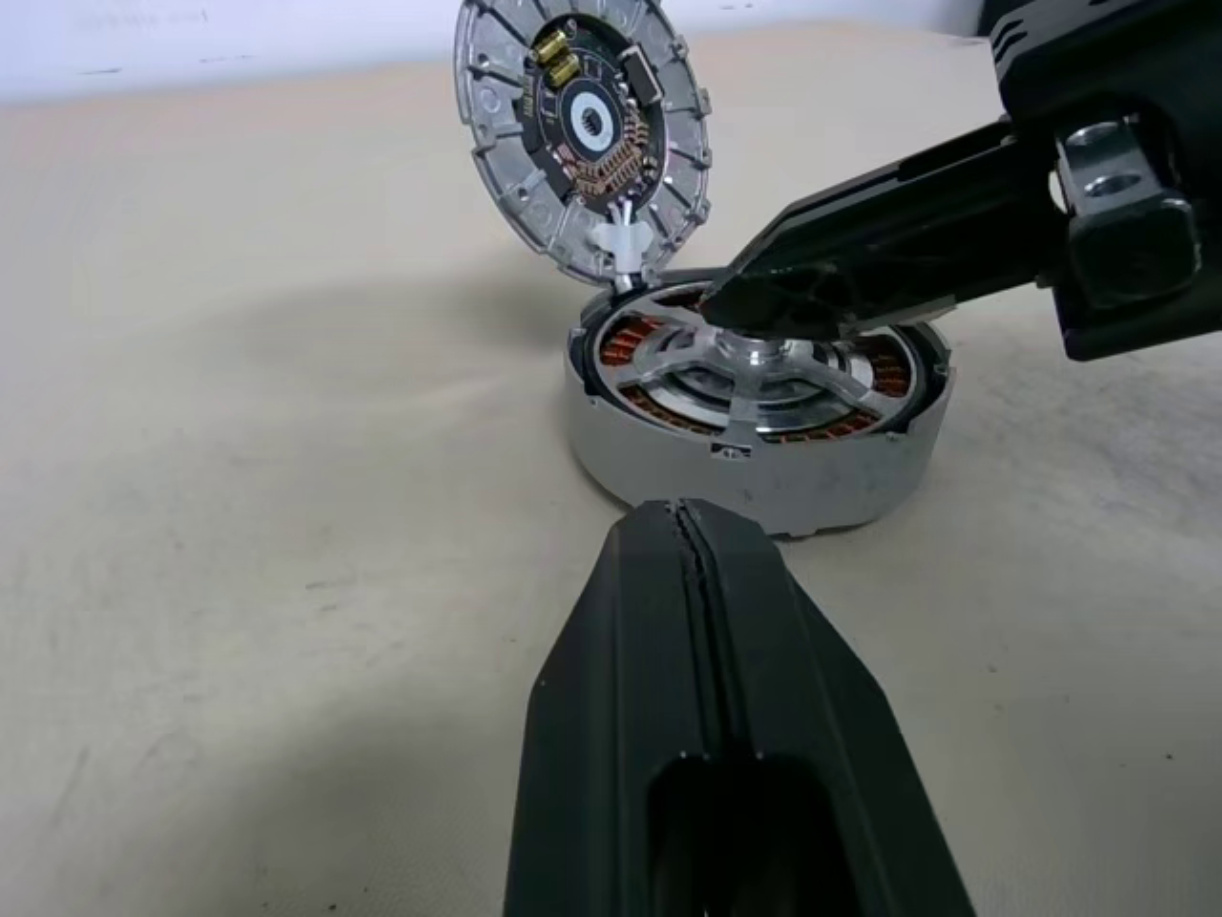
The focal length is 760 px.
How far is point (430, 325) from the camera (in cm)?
25.1
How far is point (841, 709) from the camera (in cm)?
6.3
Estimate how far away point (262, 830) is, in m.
0.119
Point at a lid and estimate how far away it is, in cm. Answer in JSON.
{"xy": [583, 106], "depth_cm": 20.5}
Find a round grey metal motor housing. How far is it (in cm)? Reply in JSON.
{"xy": [837, 472], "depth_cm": 15.8}
